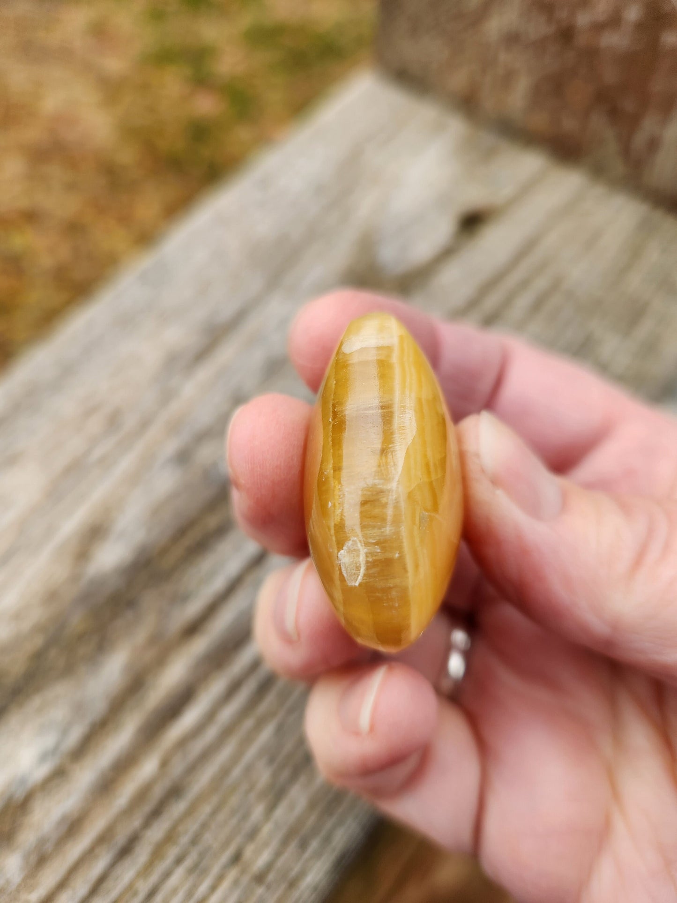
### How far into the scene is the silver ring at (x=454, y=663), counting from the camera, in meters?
0.174 m

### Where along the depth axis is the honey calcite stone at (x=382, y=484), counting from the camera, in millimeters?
137 mm

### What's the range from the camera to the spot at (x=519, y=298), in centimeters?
20.5 cm

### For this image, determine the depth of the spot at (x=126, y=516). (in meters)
0.178 m

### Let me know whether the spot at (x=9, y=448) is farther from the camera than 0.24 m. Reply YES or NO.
NO

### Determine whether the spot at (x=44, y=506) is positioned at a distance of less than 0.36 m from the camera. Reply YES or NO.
YES

